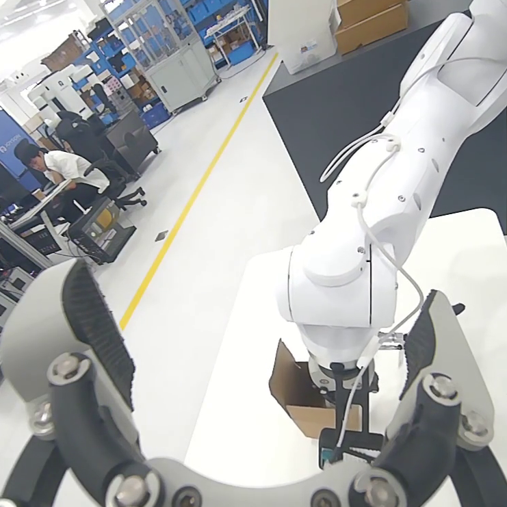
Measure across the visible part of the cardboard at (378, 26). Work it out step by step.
Actual span ≈ 21.5 cm
Opposite edges: (336, 41), (407, 16)
Apparent span = sqrt((407 - 336)^2 + (41 - 16)^2) = 75 px
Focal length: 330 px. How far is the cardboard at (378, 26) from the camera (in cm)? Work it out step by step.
Depth = focal length * actual span / apparent span = 330 * 21.5 / 75 = 94.6 cm
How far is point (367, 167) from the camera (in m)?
0.289
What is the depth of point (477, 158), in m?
1.143
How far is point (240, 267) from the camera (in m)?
2.122
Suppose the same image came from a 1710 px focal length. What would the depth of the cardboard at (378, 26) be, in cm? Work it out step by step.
Depth = focal length * actual span / apparent span = 1710 * 21.5 / 75 = 490.2 cm
